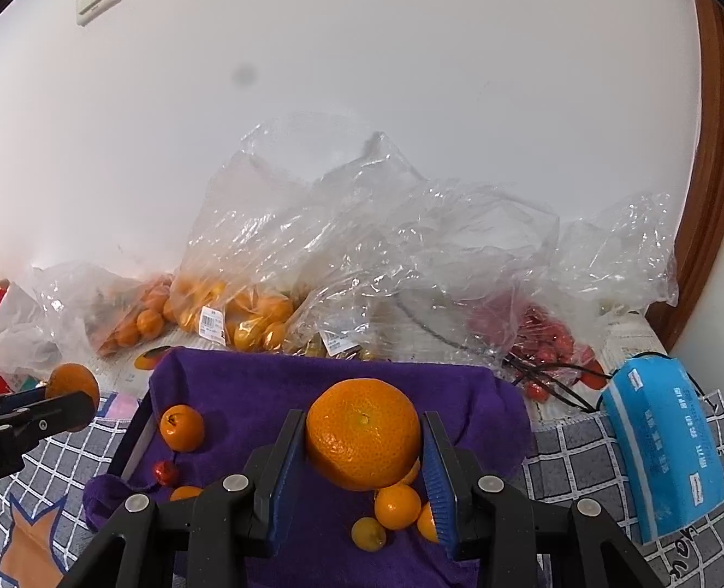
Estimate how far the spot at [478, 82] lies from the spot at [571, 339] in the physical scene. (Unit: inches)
11
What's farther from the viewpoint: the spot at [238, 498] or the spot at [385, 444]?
spot at [385, 444]
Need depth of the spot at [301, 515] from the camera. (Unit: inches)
8
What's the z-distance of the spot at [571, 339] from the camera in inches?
12
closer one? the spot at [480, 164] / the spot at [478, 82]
spot at [478, 82]
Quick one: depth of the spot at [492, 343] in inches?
11
